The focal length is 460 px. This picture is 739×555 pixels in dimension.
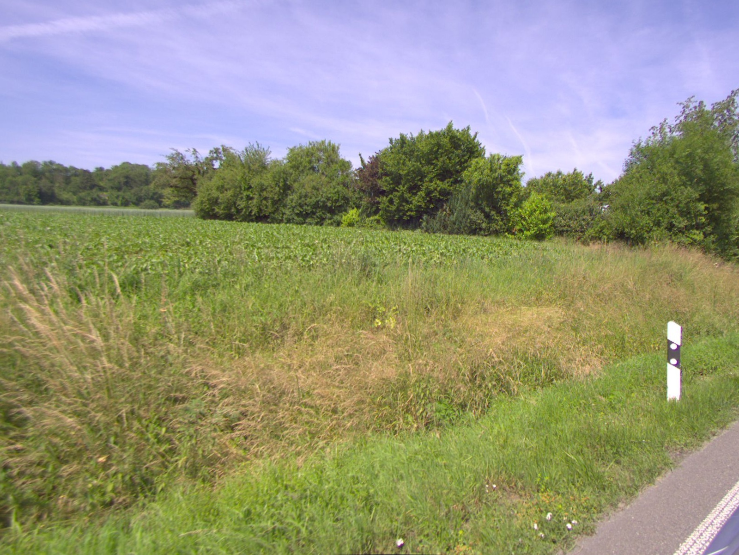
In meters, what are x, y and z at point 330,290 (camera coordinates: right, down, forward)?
(-0.60, 0.19, 7.28)

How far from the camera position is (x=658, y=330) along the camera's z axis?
926 centimetres

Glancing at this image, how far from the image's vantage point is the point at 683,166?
75.2ft

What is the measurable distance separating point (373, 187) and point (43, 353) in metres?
29.9

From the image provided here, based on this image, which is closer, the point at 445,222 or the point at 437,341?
the point at 437,341

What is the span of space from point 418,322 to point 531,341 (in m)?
1.79

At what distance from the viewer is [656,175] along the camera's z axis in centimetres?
2420

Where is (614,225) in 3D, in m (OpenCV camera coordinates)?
(13.39, -2.70, 24.44)

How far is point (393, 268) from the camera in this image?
901 cm

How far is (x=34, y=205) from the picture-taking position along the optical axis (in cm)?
5796

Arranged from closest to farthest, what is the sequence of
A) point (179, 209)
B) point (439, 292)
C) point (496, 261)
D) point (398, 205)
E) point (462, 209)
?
1. point (439, 292)
2. point (496, 261)
3. point (462, 209)
4. point (398, 205)
5. point (179, 209)

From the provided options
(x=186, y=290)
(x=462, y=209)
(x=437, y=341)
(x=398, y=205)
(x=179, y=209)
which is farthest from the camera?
(x=179, y=209)

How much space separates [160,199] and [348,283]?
4845cm

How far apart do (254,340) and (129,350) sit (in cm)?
144

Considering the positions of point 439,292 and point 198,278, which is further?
point 439,292

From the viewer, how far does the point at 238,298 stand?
6449mm

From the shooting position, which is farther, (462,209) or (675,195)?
(462,209)

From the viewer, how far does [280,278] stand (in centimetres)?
731

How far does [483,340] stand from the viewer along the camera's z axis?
668cm

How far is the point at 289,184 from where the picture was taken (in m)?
37.1

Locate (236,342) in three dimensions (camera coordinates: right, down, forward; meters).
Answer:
(-1.65, 0.77, 5.80)

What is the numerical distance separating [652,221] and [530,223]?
240 inches

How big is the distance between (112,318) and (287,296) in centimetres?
243
